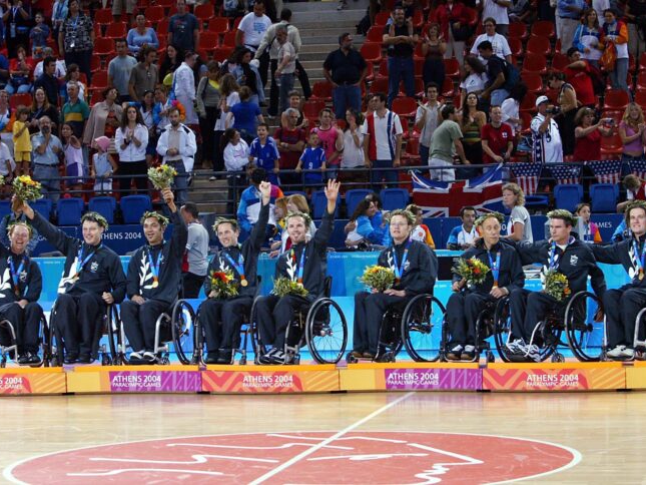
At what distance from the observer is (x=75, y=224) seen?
1827 centimetres

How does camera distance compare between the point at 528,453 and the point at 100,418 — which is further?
the point at 100,418

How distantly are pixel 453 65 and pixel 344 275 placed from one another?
6164mm

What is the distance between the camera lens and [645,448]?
8666 mm

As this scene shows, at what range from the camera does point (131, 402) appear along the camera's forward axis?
38.7 ft

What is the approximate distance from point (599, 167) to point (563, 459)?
29.8 ft

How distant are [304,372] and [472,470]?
164 inches

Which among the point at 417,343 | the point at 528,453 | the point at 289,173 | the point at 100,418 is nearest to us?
the point at 528,453

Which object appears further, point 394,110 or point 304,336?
point 394,110

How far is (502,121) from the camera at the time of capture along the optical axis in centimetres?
1785

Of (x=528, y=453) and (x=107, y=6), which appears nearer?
(x=528, y=453)

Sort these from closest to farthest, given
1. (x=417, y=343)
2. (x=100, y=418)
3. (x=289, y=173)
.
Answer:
(x=100, y=418) → (x=417, y=343) → (x=289, y=173)

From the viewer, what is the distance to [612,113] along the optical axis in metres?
19.0

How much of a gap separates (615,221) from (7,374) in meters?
7.78

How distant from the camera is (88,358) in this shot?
12.7 meters

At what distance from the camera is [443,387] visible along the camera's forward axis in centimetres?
1197

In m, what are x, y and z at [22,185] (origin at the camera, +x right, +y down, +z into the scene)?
(-2.89, -0.54, 13.00)

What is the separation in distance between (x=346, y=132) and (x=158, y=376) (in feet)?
21.3

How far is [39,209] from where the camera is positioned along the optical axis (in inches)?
726

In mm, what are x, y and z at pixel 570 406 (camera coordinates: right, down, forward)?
(1987, 1315, 10800)

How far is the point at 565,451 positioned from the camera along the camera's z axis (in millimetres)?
8656

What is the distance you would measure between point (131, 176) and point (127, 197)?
12.2 inches

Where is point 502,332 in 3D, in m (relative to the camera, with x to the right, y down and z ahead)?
(1.64, 0.82, 12.27)
